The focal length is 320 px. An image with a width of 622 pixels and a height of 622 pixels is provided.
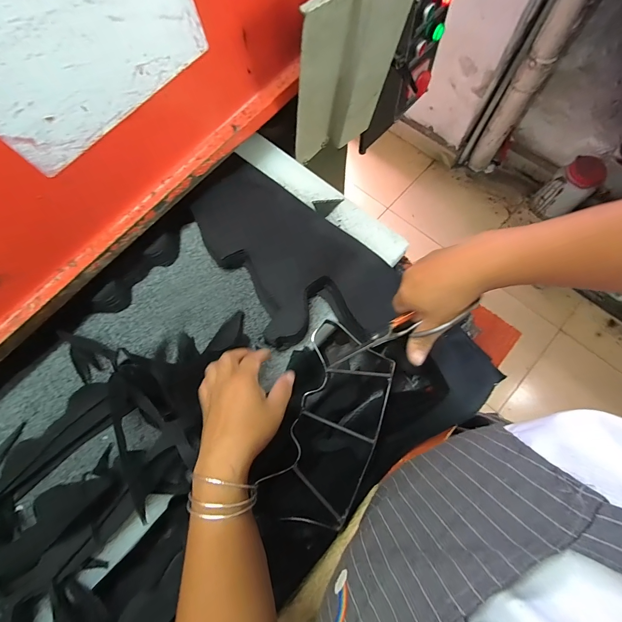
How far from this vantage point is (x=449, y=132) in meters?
1.638

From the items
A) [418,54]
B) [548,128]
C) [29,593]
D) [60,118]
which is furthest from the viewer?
[548,128]

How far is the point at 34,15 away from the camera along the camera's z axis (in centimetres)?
27.4

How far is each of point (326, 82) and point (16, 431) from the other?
0.701m

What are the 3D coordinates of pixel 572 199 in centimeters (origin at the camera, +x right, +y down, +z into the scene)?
(121.5, -51.8, 149.9)

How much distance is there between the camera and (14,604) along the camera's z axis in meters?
0.377

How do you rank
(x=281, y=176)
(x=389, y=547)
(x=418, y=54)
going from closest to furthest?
(x=389, y=547), (x=281, y=176), (x=418, y=54)

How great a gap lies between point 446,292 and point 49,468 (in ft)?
1.870

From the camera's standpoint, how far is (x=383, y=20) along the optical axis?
0.454 meters

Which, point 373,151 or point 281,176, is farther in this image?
point 373,151

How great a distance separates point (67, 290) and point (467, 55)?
1652 mm

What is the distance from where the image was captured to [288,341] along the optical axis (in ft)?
1.519

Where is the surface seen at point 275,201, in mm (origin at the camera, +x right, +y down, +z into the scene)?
(-56, -175, 514)

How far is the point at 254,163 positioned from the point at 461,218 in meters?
1.566

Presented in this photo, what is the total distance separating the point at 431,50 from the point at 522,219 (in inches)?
52.21

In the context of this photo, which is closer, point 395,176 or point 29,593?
point 29,593

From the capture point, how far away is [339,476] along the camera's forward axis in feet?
1.376

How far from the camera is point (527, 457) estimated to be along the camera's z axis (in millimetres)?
214

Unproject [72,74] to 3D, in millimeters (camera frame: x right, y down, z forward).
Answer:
(-236, -234, 320)

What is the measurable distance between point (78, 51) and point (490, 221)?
1.829m

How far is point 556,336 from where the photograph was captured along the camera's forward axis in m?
1.488

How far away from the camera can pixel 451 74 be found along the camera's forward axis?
1417 millimetres

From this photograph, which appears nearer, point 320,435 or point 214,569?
point 214,569
